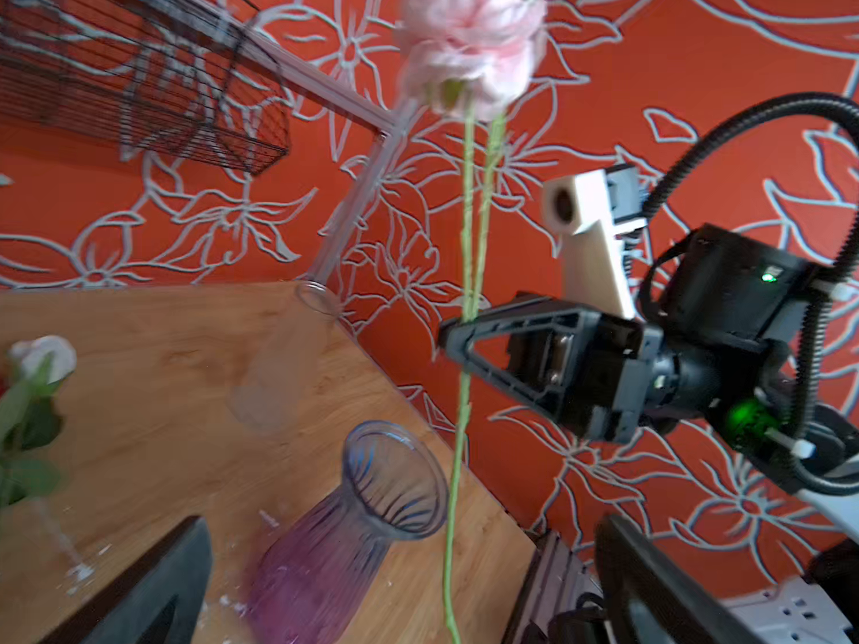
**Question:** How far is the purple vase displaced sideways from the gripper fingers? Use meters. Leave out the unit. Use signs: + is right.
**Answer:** -0.065

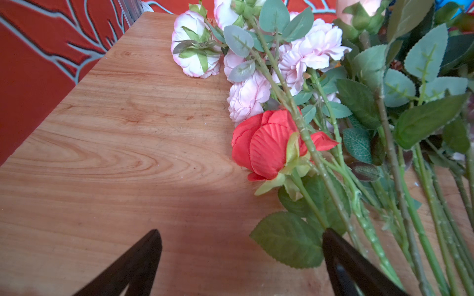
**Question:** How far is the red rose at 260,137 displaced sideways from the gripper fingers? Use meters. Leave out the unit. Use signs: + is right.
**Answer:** 0.018

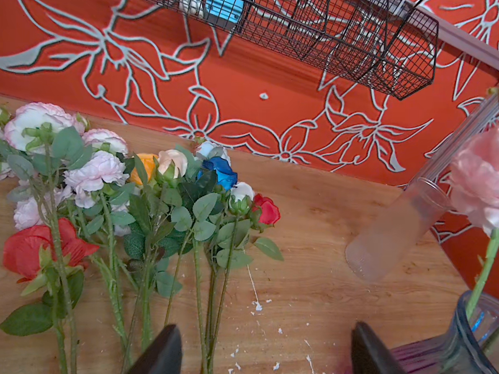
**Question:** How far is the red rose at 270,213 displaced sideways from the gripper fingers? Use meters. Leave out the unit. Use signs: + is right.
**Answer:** 0.017

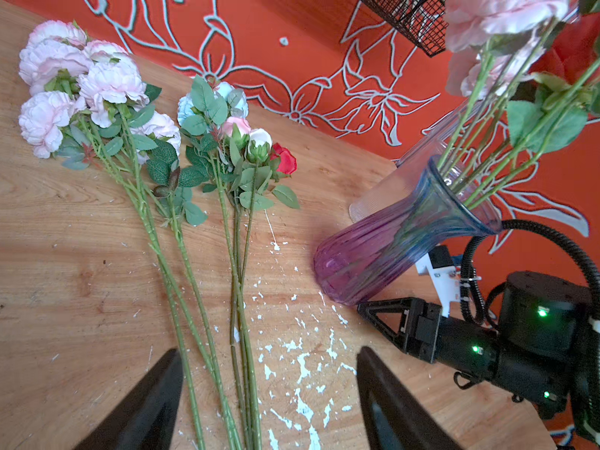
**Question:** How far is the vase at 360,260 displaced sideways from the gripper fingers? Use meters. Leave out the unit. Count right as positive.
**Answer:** 0.130

